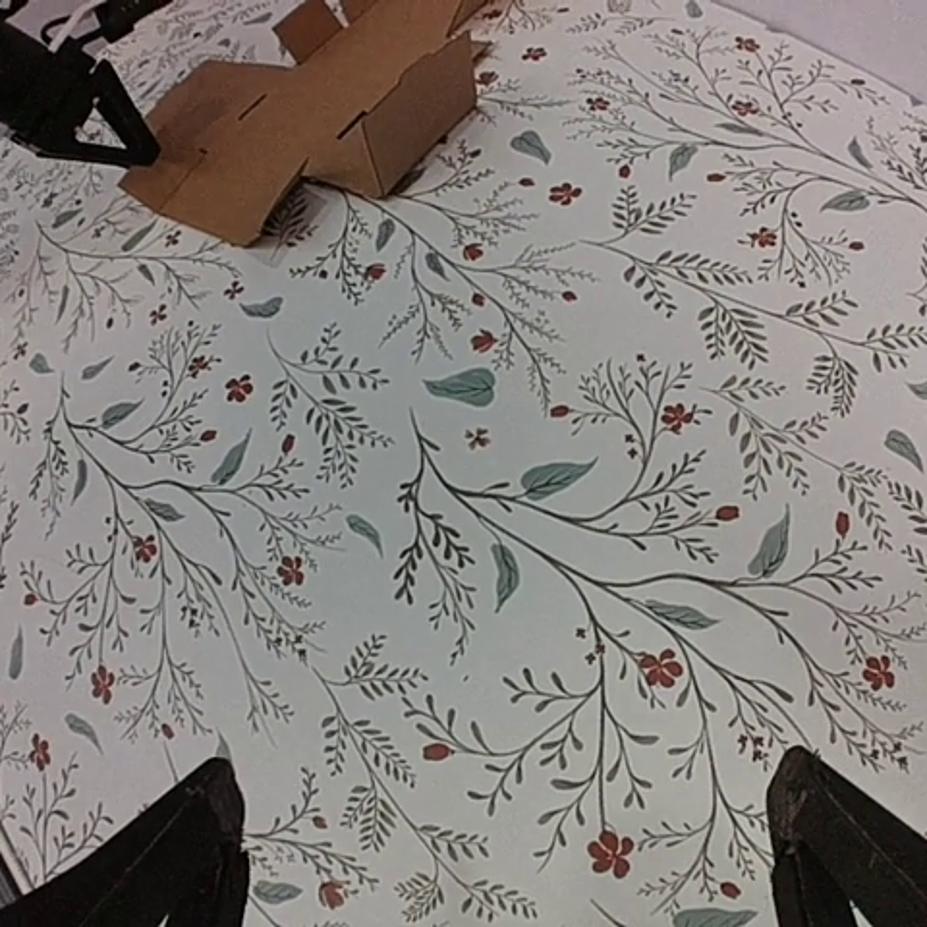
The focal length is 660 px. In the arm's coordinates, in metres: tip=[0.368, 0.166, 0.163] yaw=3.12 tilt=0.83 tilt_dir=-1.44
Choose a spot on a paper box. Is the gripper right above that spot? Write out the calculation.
Paper box: pixel (311, 116)
Going straight down, the gripper lands at: (571, 748)
Error right in the picture ≈ -0.148 m
Error up in the picture ≈ 0.384 m
Picture right, in the arm's axes = (cos(yaw), sin(yaw)) = (cos(3.12), sin(3.12)) = (-1.000, 0.022)
Picture up, in the arm's axes = (-sin(yaw), cos(yaw)) = (-0.022, -1.000)
Move = error right · picture right + error up · picture up = -0.148 · (-1.000, 0.022) + 0.384 · (-0.022, -1.000) = (0.140, -0.387) m
Target = tip + move = (0.368, 0.166) + (0.140, -0.387) = (0.508, -0.221) m
Distance to move = √(0.140² + (-0.387)²) = 0.412 m
Lined up (within 0.02 m)? 0.412 ≥ 0.02, so no
